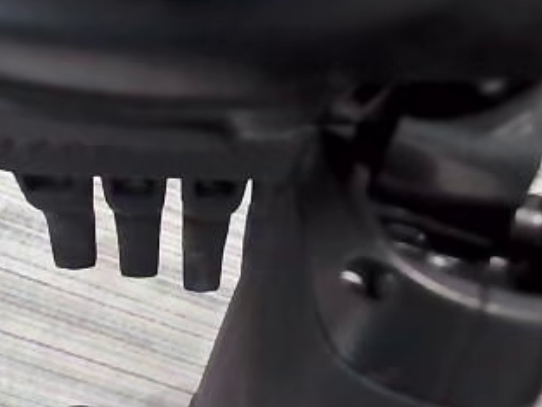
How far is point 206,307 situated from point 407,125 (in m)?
0.590

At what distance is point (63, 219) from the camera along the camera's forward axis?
13.3 centimetres

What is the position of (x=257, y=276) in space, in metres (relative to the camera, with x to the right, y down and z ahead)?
(-0.002, 0.011, 0.074)

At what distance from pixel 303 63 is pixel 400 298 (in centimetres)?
2.6

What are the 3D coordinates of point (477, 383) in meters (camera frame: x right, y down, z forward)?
(0.021, 0.019, 0.055)

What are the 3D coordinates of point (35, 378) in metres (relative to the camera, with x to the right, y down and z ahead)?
(-0.264, 0.197, 0.542)

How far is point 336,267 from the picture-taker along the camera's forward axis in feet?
0.202

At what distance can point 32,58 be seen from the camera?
0.046 meters

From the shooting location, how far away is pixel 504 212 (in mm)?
59

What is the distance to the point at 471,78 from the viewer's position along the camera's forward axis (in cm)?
5.5

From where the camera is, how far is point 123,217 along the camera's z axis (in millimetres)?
139

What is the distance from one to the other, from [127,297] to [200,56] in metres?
0.590

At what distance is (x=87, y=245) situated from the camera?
14.5 centimetres

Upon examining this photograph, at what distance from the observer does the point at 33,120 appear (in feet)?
0.179

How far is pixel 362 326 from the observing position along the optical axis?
5.8 centimetres

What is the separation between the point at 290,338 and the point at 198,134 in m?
0.027

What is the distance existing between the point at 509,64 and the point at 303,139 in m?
0.021
